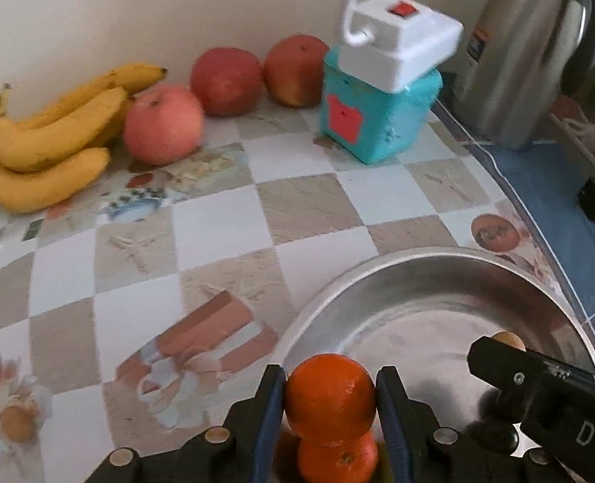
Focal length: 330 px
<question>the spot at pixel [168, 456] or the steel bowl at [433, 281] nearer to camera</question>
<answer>The spot at pixel [168, 456]</answer>
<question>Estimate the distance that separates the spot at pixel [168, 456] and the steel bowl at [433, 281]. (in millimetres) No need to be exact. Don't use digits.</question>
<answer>One hundred seventy-one millimetres</answer>
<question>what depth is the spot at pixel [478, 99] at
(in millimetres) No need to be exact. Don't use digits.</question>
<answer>Three hundred seven millimetres</answer>
